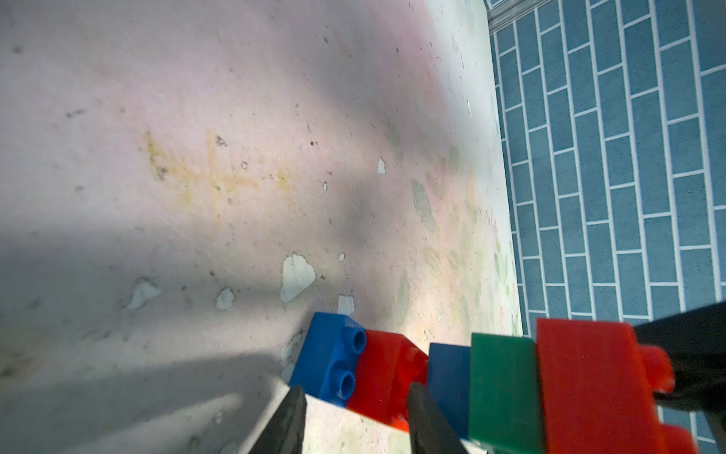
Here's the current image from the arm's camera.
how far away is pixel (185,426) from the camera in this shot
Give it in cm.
approx. 7.4 centimeters
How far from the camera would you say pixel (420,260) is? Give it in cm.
approx. 19.9 centimeters
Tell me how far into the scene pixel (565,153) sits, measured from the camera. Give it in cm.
approx. 56.8 centimeters
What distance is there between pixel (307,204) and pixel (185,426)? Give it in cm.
approx. 8.2 centimeters
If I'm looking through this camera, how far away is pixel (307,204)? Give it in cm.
approx. 11.4 centimeters
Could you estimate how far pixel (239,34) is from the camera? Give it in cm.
approx. 9.5 centimeters
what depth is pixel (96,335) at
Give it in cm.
approx. 6.2 centimeters
